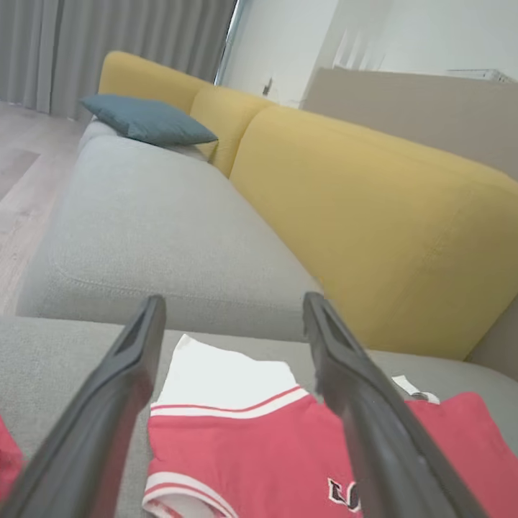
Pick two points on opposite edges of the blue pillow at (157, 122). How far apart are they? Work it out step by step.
Physical size ≈ 62.6 cm
Edge pixels: (83, 104), (216, 137)
Size in pixels = √((216 - 83)² + (137 - 104)²) = 137 px
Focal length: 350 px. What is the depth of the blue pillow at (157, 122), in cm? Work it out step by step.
Depth = focal length × physical size / size in pixels = 350 × 62.6 / 137 = 159.9 cm
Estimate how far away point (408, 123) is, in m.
1.098
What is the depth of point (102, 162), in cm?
98.9
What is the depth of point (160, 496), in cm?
23.0
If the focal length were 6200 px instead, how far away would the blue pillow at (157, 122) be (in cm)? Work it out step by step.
Depth = focal length × physical size / size in pixels = 6200 × 62.6 / 137 = 2833.0 cm
